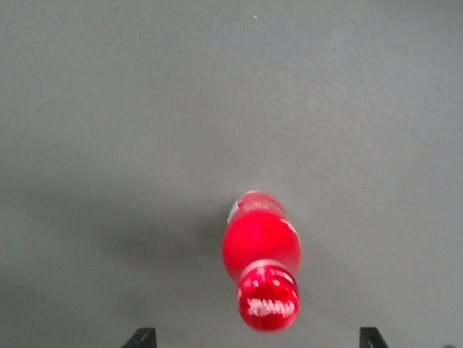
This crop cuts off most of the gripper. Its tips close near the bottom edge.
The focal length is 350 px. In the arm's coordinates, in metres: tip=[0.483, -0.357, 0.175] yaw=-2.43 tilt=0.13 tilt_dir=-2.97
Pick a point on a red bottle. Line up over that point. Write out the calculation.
Red bottle: pixel (260, 245)
Going straight down, the gripper lands at: (252, 317)
Gap right in the image ~ 0.007 m
Gap up in the image ~ 0.025 m
Image right, in the arm's axes = (cos(yaw), sin(yaw)) = (cos(-2.43), sin(-2.43)) = (-0.757, -0.653)
Image up, in the arm's axes = (-sin(yaw), cos(yaw)) = (0.653, -0.757)
Move = gap right * image right + gap up * image up = 0.007 * (-0.757, -0.653) + 0.025 * (0.653, -0.757) = (0.011, -0.023) m
New position = tip + move = (0.483, -0.357) + (0.011, -0.023) = (0.494, -0.380) m
Distance to move = sqrt(0.011**2 + (-0.023)**2) = 0.025 m
Lined up before moving (within 0.02 m)? 0.025 >= 0.02, so no
